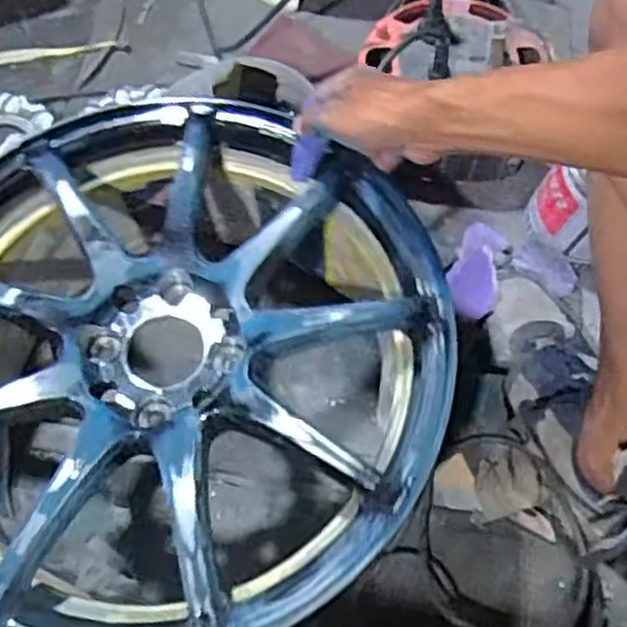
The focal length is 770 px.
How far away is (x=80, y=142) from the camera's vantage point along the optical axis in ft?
2.13

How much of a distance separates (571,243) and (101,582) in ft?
1.75

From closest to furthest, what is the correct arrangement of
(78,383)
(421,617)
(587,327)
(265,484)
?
(78,383) → (421,617) → (265,484) → (587,327)

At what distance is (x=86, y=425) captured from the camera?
558 mm

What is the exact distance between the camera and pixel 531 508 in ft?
2.28

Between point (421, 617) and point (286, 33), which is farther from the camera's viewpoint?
point (286, 33)

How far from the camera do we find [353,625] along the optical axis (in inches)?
25.85

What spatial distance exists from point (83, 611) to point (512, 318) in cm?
44.1

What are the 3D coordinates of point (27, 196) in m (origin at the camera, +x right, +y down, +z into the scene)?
(-0.243, -0.100, 0.653)

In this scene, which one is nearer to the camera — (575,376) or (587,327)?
(575,376)

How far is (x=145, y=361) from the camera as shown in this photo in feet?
2.48

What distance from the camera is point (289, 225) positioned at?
0.60 meters

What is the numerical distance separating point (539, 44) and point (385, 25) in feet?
0.54

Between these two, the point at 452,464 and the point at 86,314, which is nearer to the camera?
the point at 86,314

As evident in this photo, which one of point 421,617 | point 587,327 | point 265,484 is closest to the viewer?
point 421,617

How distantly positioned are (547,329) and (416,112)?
1.076ft

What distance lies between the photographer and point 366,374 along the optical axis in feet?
2.49

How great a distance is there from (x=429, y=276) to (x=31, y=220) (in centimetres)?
34.2

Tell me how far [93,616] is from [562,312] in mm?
494

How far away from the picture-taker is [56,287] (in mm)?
745

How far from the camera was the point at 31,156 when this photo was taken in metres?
0.64

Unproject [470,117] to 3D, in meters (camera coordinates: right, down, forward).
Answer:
(0.098, -0.122, 0.467)

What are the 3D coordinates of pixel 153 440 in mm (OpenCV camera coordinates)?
(-113, 89, 554)
